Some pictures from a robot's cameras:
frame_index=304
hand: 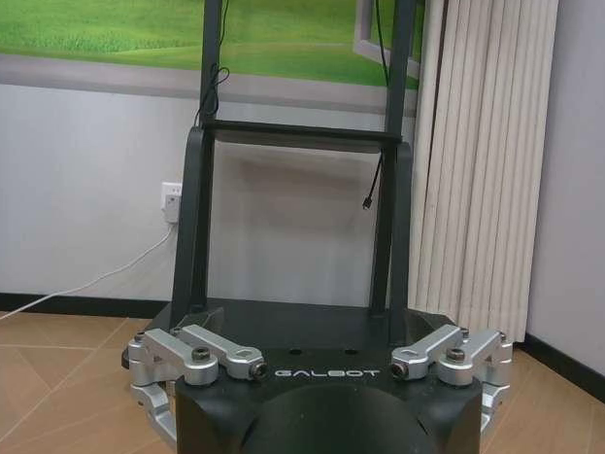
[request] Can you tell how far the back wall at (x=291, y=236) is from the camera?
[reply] Approximately 1.222 m
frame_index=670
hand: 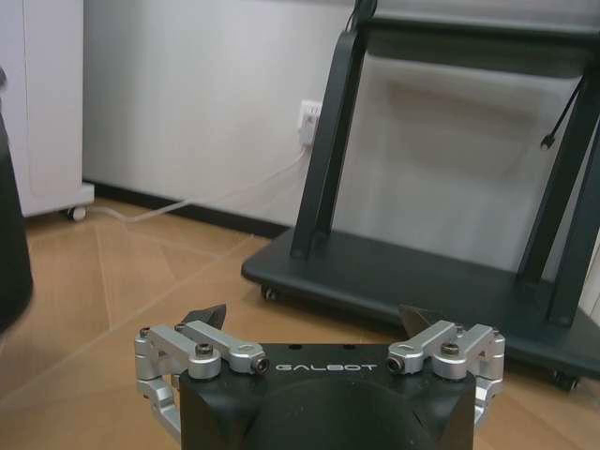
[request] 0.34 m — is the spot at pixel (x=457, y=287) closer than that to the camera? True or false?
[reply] False
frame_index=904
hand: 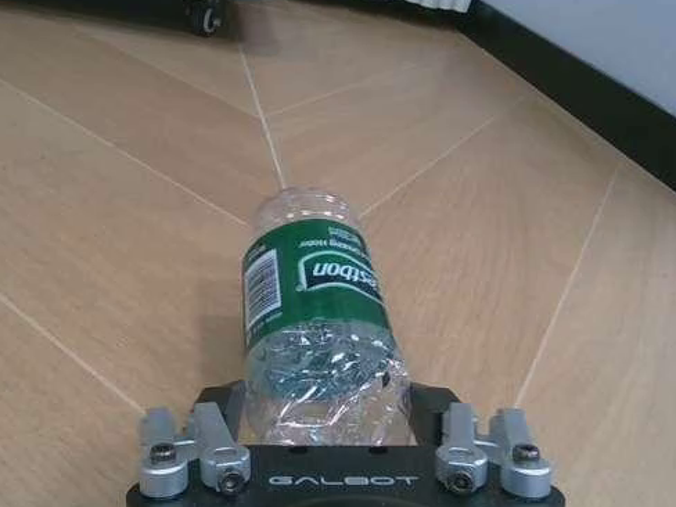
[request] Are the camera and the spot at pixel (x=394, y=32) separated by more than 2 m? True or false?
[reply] False
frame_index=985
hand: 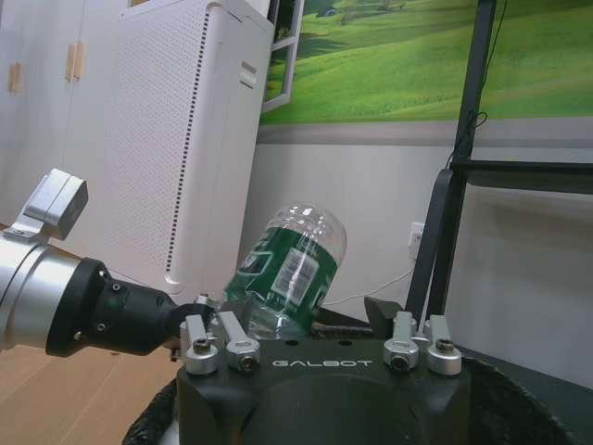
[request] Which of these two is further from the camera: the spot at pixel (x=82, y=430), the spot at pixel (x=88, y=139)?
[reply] The spot at pixel (x=88, y=139)
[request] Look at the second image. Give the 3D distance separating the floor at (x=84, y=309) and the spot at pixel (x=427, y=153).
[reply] Approximately 0.896 m
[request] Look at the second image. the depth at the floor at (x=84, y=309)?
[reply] Approximately 0.654 m
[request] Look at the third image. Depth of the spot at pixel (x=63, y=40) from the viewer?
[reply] Approximately 0.507 m
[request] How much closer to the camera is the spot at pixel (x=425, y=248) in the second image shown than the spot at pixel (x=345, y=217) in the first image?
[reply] 0.161 m
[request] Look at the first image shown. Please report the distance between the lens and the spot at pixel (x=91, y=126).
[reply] Approximately 1.132 m
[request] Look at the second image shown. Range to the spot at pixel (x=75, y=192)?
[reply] Approximately 1.014 m
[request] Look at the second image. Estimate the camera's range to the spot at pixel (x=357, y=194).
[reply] Approximately 1.086 m
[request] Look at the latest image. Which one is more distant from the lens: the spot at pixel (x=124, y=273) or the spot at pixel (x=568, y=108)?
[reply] The spot at pixel (x=124, y=273)
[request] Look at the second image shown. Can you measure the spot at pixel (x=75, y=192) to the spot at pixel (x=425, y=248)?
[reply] Approximately 1.003 m
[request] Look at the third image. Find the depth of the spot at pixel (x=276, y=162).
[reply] Approximately 0.422 m
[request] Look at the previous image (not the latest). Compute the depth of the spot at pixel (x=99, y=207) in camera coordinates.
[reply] Approximately 0.317 m
